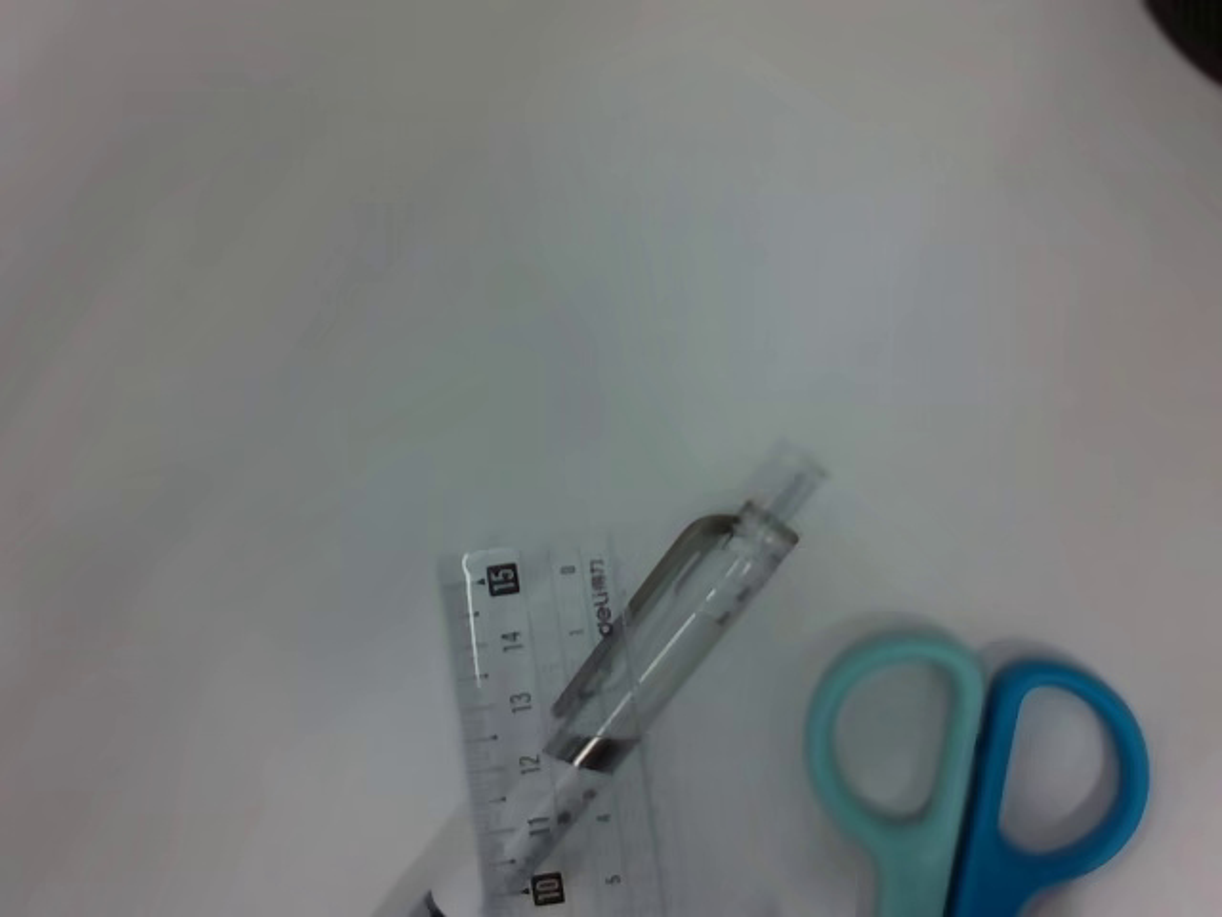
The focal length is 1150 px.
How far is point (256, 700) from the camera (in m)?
0.20
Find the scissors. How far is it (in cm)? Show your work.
Pixel: (948, 860)
Endpoints: (810, 775), (1148, 775)
Size in pixels = 1148 - 810 = 338 px
Physical size ~ 5.2 cm
Distance = focal length * physical size / size in pixels = 1150 * 5.2 / 338 = 17.7 cm
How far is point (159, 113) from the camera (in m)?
0.21
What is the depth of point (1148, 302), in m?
0.19
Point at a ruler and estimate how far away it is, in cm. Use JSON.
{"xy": [527, 612], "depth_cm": 19.4}
